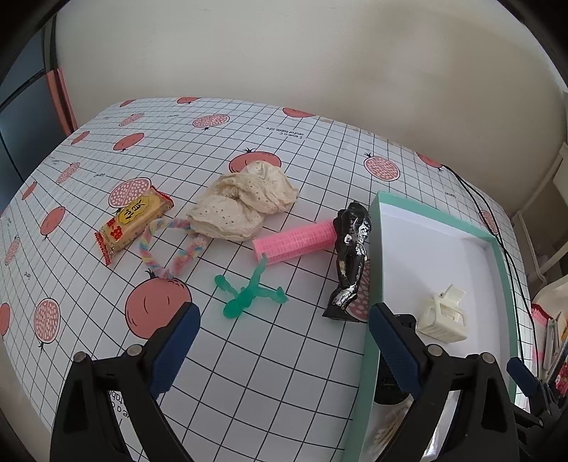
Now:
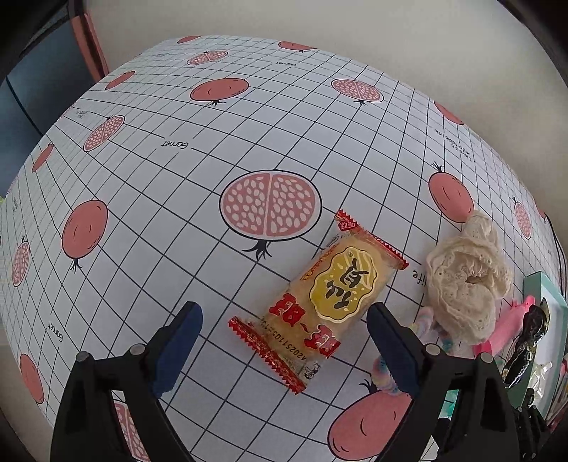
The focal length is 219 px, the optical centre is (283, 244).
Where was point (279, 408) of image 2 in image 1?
[106, 284]
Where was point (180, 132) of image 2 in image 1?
[103, 169]
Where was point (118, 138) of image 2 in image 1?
[75, 175]
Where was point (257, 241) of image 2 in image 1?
[118, 208]
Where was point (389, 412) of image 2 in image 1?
[164, 297]
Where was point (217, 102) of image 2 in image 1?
[124, 150]
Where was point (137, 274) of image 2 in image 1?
[72, 232]
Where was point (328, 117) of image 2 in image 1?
[177, 144]
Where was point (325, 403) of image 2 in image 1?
[126, 282]
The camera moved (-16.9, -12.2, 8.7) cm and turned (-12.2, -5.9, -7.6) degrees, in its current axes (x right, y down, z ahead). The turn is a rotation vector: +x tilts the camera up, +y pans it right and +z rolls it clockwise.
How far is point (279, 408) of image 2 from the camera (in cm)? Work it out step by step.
Match in image 1: (106, 284)
Lens distortion: too large to triangulate
Depth by eye ≈ 10.8 cm
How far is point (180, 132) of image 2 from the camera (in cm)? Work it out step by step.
Match in image 1: (103, 169)
Lens distortion: too large to triangulate
Depth by eye ≈ 18.0 cm
